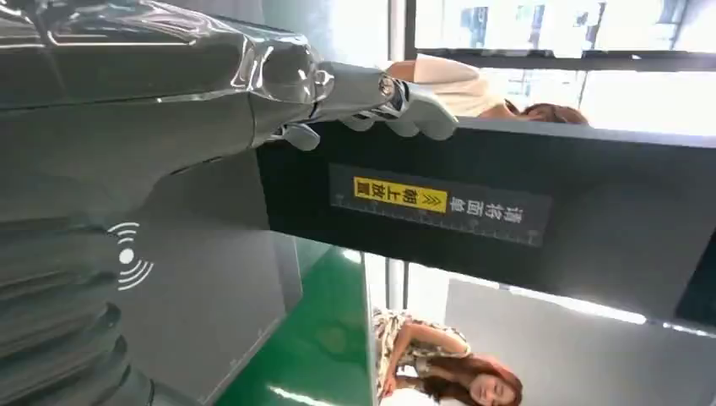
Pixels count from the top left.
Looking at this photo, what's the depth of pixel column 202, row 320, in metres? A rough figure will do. 0.37
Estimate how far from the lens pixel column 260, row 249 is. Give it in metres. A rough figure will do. 0.44
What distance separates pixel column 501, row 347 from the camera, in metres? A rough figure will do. 2.77
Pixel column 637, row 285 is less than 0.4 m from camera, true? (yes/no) yes
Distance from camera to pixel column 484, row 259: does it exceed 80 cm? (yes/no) no
